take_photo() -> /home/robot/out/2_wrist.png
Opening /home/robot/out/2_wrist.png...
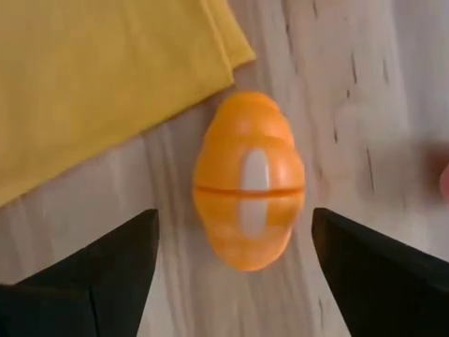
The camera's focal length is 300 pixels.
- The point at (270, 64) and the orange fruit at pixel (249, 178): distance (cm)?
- Somewhere around 6 centimetres.
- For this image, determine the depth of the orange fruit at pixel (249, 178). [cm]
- Approximately 10 centimetres.
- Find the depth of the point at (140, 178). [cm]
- 13 centimetres, roughly.
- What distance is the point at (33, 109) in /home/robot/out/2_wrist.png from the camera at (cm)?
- It's roughly 12 centimetres from the lens.
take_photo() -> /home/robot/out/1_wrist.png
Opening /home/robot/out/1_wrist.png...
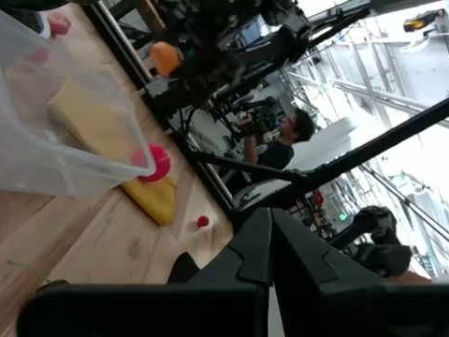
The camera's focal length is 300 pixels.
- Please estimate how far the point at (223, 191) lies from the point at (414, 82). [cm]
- I'd say 323 centimetres.
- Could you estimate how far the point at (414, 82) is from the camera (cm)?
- It's roughly 313 centimetres from the lens.
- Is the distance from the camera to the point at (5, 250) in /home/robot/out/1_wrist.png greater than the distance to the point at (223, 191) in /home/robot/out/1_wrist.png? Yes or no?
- no
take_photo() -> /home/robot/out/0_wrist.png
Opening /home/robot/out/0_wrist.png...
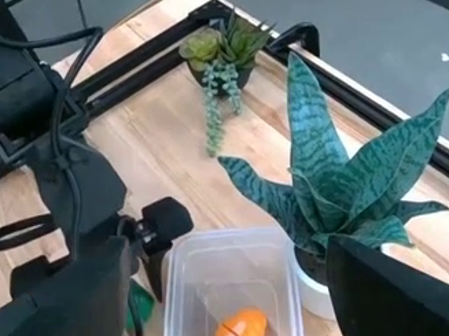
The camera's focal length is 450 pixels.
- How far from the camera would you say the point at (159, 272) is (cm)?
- Roughly 47 centimetres.
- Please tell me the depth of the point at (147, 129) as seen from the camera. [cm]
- Roughly 67 centimetres.
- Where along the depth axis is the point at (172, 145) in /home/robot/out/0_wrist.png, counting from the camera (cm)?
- Looks like 64 centimetres.
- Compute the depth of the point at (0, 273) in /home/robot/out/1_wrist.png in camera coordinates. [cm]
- 23 centimetres from the camera.
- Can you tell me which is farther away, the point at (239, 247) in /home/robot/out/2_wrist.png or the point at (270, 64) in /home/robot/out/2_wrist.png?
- The more distant is the point at (270, 64) in /home/robot/out/2_wrist.png.
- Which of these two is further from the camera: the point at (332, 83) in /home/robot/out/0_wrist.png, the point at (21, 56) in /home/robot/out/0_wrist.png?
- That would be the point at (332, 83) in /home/robot/out/0_wrist.png.
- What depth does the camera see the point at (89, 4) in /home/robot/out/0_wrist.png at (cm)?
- The depth is 252 centimetres.
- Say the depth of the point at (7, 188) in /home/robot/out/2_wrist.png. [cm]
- I'd say 12 centimetres.
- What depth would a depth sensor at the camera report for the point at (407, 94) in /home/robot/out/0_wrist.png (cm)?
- 177 centimetres.
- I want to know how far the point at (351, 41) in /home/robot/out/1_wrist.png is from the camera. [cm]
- The depth is 389 centimetres.
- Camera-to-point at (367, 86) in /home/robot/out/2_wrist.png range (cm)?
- 14 centimetres, roughly.
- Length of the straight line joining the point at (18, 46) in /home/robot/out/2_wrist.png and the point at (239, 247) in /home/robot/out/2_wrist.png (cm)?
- It's about 12 centimetres.
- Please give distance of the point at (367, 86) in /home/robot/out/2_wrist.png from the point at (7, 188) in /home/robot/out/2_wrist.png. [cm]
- approx 16 centimetres
